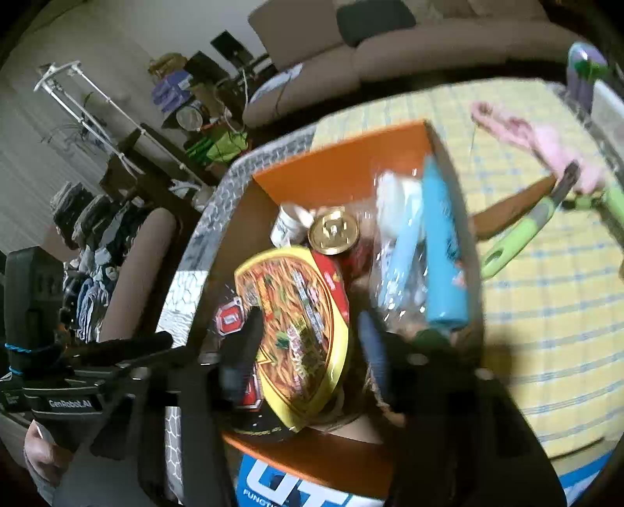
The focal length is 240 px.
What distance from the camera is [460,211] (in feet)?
0.496

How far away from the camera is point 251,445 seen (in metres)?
0.131

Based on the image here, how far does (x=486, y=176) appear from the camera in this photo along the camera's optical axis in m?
0.223

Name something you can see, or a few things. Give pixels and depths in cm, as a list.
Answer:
- white bottle (286, 226): 28.8 cm
- blue tube (442, 249): 16.1 cm
- orange cardboard box (343, 164): 26.6 cm
- round UFO noodle bowl (296, 319): 16.6 cm
- gold can lid (334, 231): 22.3 cm

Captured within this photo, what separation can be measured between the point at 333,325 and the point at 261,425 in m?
0.089

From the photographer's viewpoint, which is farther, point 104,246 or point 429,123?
point 104,246

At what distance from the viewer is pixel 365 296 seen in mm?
242

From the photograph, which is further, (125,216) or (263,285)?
(125,216)

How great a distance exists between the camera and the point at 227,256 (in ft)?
0.907

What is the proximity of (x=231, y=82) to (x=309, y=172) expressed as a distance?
1119 millimetres

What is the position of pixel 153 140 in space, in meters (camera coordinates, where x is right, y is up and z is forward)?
(-0.897, 0.639, 1.065)

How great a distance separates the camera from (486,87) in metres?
0.278

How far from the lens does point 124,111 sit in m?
1.165

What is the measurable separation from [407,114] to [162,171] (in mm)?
1588

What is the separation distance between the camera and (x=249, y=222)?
0.310m

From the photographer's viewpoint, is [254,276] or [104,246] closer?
[254,276]

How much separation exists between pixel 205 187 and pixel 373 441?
1.404 m

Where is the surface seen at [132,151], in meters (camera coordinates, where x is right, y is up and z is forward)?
(-1.161, 0.660, 1.162)
